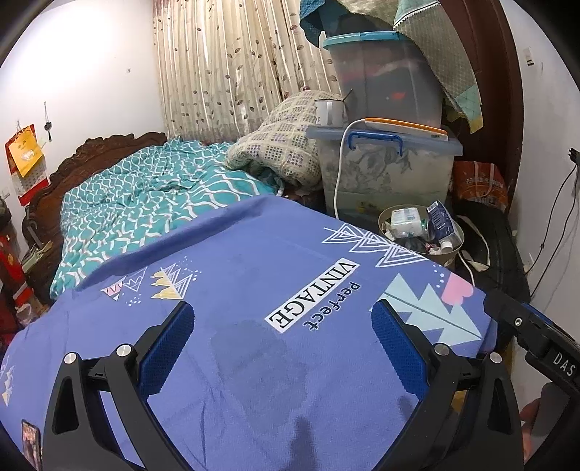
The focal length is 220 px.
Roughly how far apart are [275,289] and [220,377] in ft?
0.516

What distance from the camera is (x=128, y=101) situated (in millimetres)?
1487

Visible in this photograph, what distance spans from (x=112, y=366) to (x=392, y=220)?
0.454 meters

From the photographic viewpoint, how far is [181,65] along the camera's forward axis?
55.69 inches

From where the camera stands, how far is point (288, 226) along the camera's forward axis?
50.5 cm

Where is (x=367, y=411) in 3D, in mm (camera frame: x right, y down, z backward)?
(81, 166, -161)

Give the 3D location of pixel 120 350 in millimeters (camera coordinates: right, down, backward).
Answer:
(-63, 41, -60)

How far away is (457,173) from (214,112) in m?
1.799

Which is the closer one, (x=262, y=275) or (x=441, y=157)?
(x=262, y=275)

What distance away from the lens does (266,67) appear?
1.110 metres

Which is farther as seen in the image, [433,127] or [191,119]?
[191,119]

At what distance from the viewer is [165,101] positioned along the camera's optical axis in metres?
1.763

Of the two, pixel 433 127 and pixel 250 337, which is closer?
pixel 250 337

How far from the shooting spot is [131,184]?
135.7 centimetres

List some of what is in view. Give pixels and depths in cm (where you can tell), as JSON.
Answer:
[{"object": "white cable", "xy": [339, 174]}, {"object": "blue carton", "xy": [440, 219], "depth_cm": 40.4}, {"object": "white packet", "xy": [406, 219], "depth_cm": 38.1}, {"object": "beige trash bin", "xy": [448, 255], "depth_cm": 35.2}, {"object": "teal quilt", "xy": [145, 203], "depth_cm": 93.5}, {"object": "mug", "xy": [328, 112], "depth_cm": 53.2}]

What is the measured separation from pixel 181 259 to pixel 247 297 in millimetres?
228

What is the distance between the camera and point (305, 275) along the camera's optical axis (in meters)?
0.348

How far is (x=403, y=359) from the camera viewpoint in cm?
7.2
